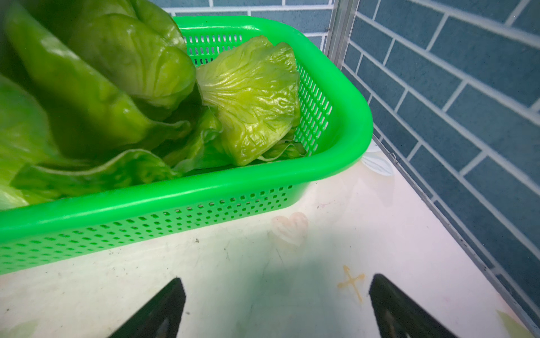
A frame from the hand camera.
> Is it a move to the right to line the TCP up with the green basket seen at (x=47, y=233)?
no
